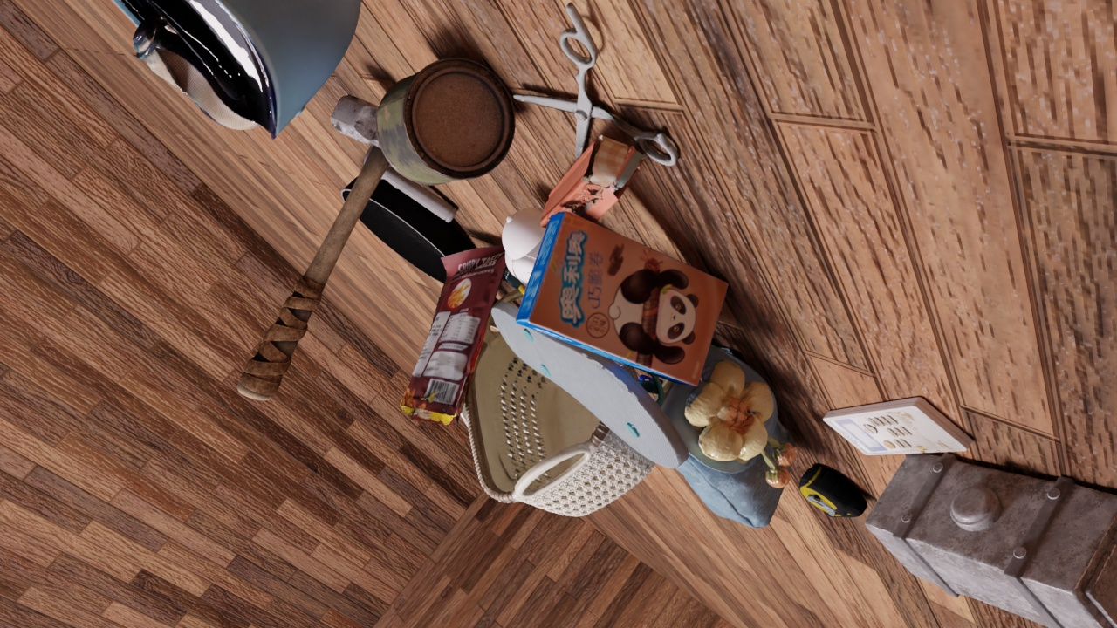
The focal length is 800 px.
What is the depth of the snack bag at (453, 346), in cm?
89.8
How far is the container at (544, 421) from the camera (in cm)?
86.9
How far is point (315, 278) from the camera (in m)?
0.773
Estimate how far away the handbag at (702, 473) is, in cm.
75.0
